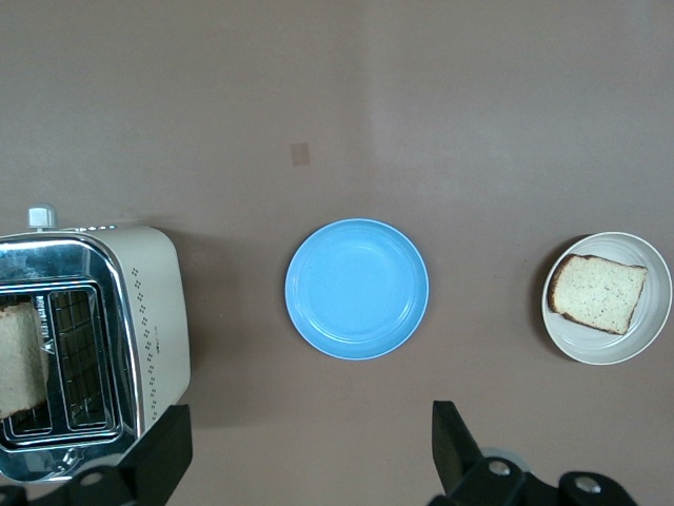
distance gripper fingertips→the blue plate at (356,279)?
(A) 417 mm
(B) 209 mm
A
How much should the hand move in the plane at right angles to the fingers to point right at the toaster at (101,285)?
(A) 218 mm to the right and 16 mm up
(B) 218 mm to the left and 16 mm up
B
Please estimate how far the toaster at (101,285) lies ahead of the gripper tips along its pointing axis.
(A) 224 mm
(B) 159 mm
A
